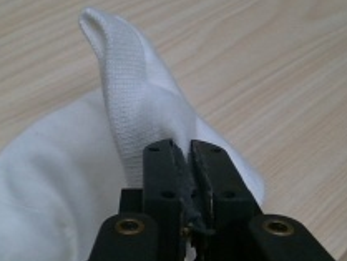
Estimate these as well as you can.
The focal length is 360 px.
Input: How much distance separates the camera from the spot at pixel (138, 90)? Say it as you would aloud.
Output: twelve centimetres
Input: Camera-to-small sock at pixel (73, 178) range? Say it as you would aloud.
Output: sixteen centimetres
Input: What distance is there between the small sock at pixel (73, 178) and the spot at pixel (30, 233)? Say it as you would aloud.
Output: three centimetres
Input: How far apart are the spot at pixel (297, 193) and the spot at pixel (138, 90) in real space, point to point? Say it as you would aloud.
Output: ten centimetres
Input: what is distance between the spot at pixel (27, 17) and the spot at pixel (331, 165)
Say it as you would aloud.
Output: eighteen centimetres
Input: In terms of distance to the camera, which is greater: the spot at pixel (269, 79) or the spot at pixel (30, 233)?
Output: the spot at pixel (269, 79)
